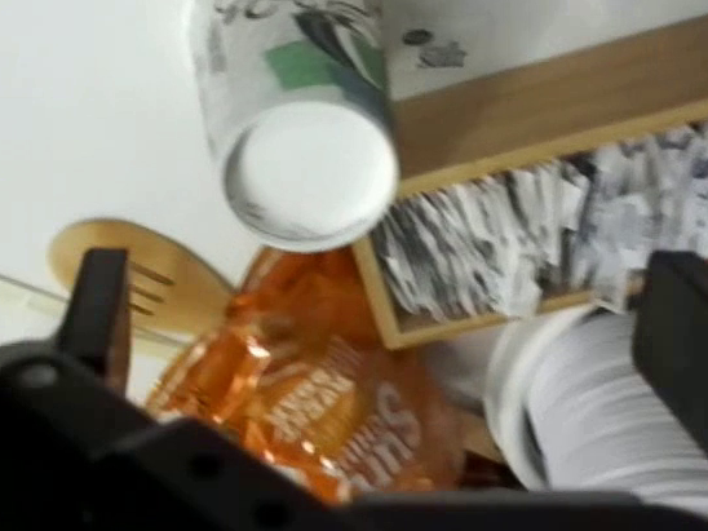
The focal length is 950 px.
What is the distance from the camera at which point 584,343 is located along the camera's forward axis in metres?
0.46

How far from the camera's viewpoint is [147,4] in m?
0.38

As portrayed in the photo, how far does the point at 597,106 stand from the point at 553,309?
0.310 feet

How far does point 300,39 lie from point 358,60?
0.86 inches

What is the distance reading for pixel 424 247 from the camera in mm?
423

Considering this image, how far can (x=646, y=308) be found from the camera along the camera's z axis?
17.2 cm

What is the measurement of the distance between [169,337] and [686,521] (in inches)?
16.53

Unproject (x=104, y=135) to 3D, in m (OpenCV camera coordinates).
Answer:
(-0.114, -0.060, 0.420)

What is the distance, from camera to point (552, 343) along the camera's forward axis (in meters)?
0.47

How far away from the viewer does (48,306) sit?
480mm

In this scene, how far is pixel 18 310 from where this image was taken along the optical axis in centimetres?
47.9

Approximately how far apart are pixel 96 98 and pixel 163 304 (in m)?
0.12

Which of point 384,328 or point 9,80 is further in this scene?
point 384,328

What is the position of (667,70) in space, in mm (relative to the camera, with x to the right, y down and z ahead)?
(123, -79, 398)

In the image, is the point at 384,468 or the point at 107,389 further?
the point at 384,468

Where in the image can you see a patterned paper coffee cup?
[290,82]

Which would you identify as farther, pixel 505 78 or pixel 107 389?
pixel 505 78

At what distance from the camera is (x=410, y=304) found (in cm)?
44.2
